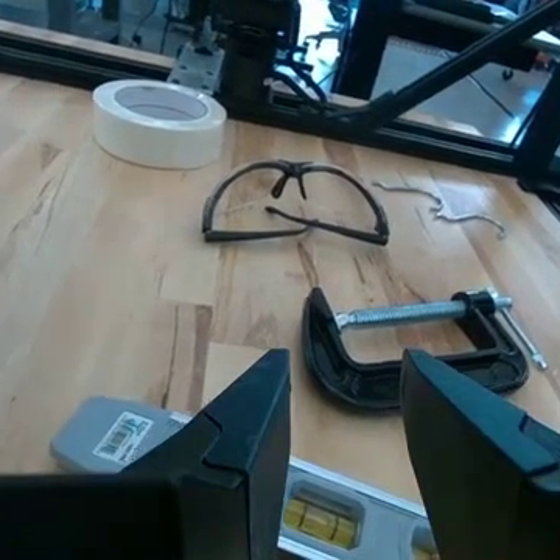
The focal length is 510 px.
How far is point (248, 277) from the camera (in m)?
0.343
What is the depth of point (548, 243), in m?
0.507
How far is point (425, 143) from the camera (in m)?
0.606
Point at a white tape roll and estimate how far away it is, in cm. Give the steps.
Pixel: (175, 126)
Edges: (95, 116), (223, 133)
Size in the image = sqrt((223 - 95)^2 + (133 - 116)^2) = 129 px
True size: about 10.7 cm
Depth = focal length * true size / size in the image = 510 * 10.7 / 129 = 42.3 cm
